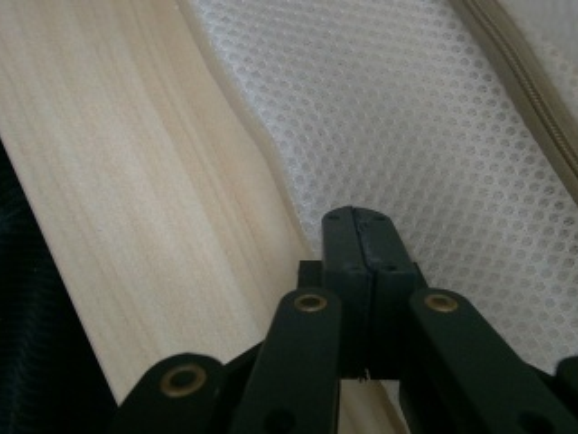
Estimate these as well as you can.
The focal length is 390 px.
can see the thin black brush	no
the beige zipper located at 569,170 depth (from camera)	9.7 cm
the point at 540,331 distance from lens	9.3 cm
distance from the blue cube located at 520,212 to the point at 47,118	blue cube not visible
